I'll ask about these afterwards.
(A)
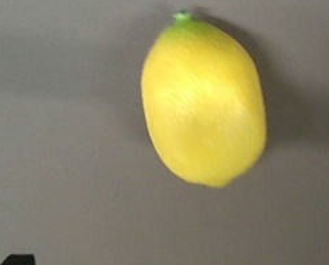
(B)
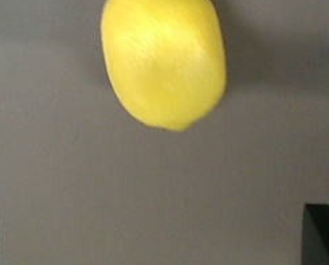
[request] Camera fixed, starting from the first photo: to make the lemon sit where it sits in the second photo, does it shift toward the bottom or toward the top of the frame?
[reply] toward the top
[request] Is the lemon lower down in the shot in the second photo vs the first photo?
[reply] no
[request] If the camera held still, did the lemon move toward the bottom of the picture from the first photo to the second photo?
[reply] no
